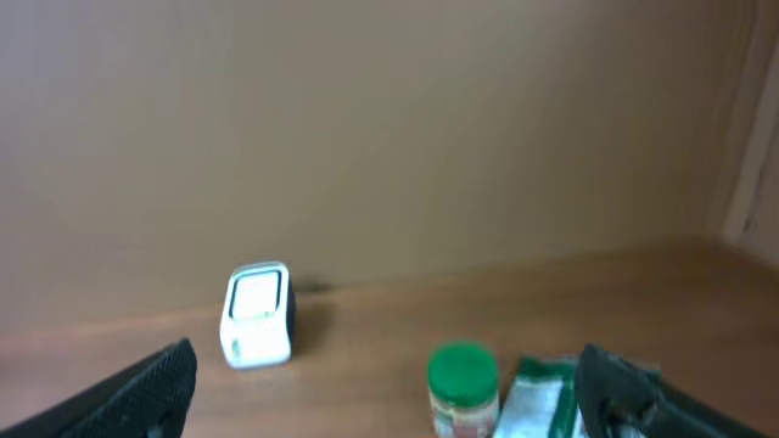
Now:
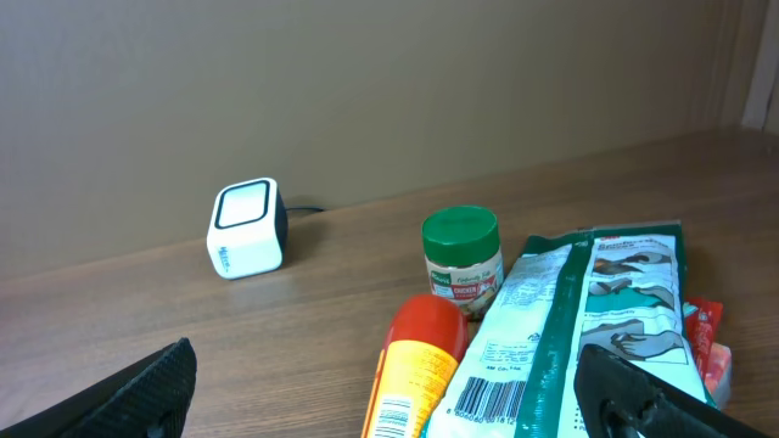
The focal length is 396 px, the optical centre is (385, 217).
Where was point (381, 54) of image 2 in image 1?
[395, 158]
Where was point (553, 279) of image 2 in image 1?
[545, 430]
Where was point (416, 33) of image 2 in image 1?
[429, 142]
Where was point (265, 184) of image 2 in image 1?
[278, 273]
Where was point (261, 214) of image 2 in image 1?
[273, 308]
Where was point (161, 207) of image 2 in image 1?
[172, 278]
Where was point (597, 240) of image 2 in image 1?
hidden
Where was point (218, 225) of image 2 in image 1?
[231, 315]
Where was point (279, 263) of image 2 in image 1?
[287, 358]
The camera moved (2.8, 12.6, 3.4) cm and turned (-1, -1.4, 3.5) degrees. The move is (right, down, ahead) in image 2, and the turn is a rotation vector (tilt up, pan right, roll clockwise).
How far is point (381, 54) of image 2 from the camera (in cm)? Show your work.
Same point in image 1: (395, 158)
Lens distortion: small
Corrected for the turn = (395, 158) rotated by (1, 1.4, -3.5) degrees = (401, 150)
Parallax in y = 150 - 54 = 96 px
Pixels from centre = 150 - 217 = -67 px
Depth = (focal length * move down - pixels from centre * move ahead) / parallax = (396 * 12.6 - (-67) * 3.4) / 96 = (4989.6 - (-227.8)) / 96 = 5217.4 / 96 = 54.3 cm
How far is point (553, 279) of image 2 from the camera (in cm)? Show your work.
Same point in image 1: (545, 430)
Lens distortion: small
Corrected for the turn = (545, 430) rotated by (1, 1.4, -3.5) degrees = (567, 413)
Parallax in y = 413 - 279 = 134 px
Pixels from centre = 413 - 217 = 196 px
Depth = (focal length * move down - pixels from centre * move ahead) / parallax = (396 * 12.6 - 196 * 3.4) / 134 = (4989.6 - 666.4) / 134 = 4323.2 / 134 = 32.3 cm
